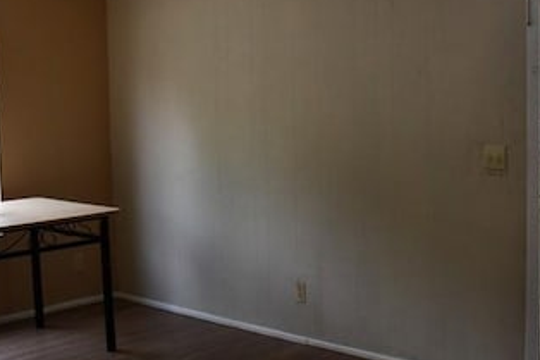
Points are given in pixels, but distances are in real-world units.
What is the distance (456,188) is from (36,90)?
2.93 meters

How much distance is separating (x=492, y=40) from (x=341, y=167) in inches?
44.1

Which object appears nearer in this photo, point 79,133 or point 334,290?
point 334,290

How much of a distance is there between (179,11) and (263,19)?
772 millimetres

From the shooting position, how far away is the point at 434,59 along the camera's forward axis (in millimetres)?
4110

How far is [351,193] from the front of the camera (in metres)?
4.55

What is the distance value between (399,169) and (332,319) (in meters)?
0.96

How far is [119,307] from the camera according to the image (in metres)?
5.89

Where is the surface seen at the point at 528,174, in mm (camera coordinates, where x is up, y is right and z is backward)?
(22, 1176, -3816)

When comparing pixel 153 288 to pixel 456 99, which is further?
pixel 153 288

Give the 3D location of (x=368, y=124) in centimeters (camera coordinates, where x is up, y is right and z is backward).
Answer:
(29, 51, -443)

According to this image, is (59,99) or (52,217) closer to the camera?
(52,217)

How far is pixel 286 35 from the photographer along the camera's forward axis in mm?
4775

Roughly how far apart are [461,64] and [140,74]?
8.23ft

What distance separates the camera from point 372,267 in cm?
449

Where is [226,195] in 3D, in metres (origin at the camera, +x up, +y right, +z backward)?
(-0.09, -0.26, -5.26)

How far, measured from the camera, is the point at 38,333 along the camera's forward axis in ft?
17.5

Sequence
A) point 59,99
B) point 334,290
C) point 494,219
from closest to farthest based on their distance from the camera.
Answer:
point 494,219, point 334,290, point 59,99

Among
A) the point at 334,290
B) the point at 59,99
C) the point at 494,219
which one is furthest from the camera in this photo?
the point at 59,99

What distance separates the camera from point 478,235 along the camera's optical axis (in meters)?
4.04

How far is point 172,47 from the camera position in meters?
5.51

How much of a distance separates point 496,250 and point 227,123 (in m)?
1.91

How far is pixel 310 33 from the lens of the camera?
4.64 m
